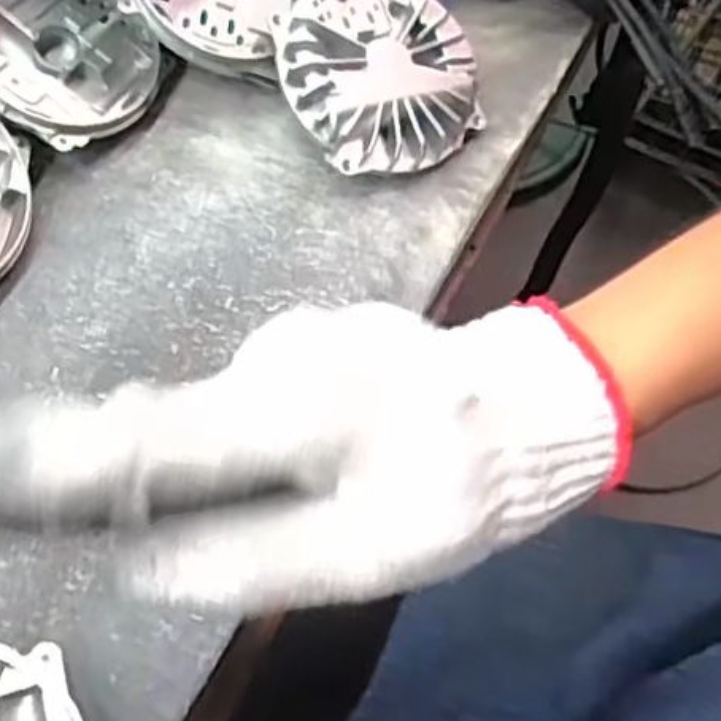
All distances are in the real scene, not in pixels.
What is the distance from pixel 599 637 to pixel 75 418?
32.6 cm

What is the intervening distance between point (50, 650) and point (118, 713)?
0.117ft

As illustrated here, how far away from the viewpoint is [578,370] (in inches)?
11.77

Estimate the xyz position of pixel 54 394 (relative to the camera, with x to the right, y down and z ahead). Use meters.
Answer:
(-0.137, 0.015, 0.406)

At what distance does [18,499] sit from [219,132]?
0.991 feet

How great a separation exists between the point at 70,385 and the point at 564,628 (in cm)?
26.8

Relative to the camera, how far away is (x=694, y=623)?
48.5 centimetres

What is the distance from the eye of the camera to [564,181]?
1.56m

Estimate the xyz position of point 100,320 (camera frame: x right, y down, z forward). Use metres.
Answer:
(-0.123, -0.019, 0.426)

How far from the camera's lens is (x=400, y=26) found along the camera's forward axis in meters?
0.49

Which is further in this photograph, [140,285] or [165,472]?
[140,285]

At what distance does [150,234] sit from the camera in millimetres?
450

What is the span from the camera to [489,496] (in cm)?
27.0

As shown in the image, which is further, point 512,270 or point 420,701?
point 512,270

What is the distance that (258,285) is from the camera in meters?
0.44

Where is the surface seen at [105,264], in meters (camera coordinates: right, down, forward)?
(-0.125, -0.047, 0.438)

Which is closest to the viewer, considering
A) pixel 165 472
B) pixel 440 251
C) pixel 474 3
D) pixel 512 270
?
pixel 165 472

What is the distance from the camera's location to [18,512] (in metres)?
0.23

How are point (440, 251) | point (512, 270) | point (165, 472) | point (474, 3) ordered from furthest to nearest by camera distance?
point (512, 270)
point (474, 3)
point (440, 251)
point (165, 472)

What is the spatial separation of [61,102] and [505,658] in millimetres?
357

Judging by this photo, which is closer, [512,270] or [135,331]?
[135,331]

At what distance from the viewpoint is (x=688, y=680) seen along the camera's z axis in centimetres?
47.7

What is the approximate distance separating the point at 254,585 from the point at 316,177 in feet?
0.90
